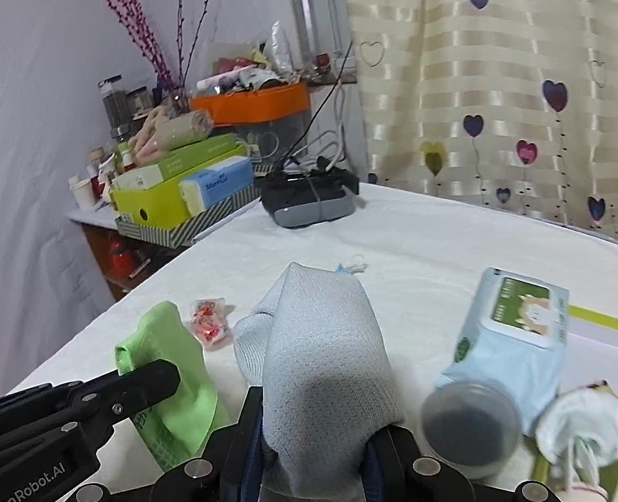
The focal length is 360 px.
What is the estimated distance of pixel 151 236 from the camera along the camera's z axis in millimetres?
640

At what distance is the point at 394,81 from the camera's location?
0.642 metres

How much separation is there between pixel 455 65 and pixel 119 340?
2.376 ft

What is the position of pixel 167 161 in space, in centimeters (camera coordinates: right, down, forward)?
(-26.5, -17.6, 64.2)

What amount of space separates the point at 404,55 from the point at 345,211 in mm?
340

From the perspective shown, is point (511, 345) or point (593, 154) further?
point (593, 154)

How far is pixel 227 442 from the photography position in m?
0.084

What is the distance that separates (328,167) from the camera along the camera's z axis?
0.598m

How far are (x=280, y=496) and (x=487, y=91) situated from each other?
0.734 metres

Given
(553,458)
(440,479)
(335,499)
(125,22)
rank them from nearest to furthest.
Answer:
(440,479), (335,499), (553,458), (125,22)

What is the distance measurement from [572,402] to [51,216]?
4.252 ft

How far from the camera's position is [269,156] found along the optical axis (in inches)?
35.37

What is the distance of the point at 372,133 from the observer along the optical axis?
2.301ft

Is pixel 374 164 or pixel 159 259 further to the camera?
pixel 159 259

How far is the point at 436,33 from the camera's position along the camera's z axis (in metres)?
0.591

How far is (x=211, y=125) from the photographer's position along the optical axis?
2.601ft

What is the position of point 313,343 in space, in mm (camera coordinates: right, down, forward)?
(1, 27, 105)

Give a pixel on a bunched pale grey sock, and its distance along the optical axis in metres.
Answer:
[324,348], 0.104 metres

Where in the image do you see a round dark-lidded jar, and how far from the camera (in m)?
[469,425], 0.192 m
